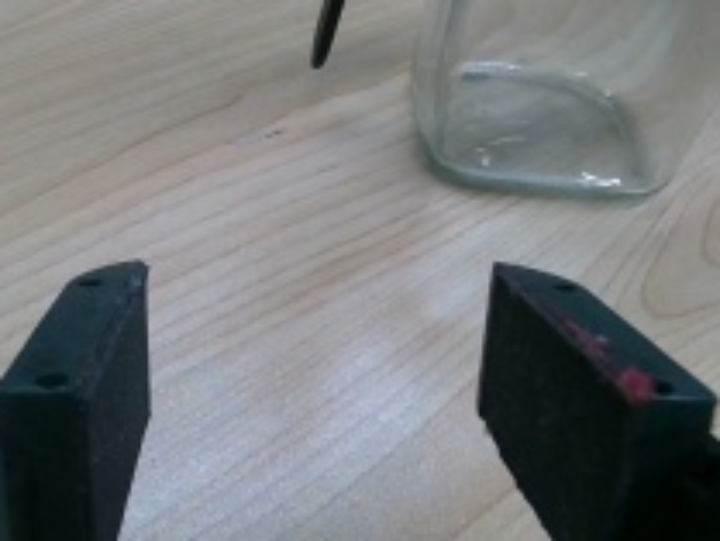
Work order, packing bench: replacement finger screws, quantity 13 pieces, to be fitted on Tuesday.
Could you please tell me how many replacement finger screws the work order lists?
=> 13 pieces
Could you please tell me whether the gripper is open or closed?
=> It is open.
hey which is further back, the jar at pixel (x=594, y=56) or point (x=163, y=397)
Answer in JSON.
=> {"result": "jar at pixel (x=594, y=56)"}
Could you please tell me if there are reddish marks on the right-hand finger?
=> Yes, there are reddish marks on top of the right-hand finger.
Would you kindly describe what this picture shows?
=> Two black gripper fingers reach over a light wood-grain surface, with a clear glass container at the upper right and the tip of a thin dark object at the top.
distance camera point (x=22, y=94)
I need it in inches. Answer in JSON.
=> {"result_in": 8.6}
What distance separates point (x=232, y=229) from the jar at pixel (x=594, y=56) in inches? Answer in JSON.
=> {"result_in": 3.8}
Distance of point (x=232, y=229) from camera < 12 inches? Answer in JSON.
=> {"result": true}
